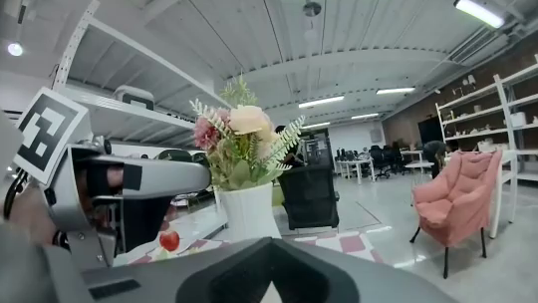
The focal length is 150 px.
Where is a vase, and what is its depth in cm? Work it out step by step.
Pixel: (247, 211)
Edge pixels: (227, 217), (272, 210)
Apparent size = √((272 - 227)² + (217 - 210)²) = 46 px
Actual size ≈ 6.0 cm
Distance = focal length × actual size / apparent size = 150 × 6.0 / 46 = 19.6 cm
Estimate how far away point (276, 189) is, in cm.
257.4
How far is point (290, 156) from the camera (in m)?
2.518
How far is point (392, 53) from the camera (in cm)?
208.7
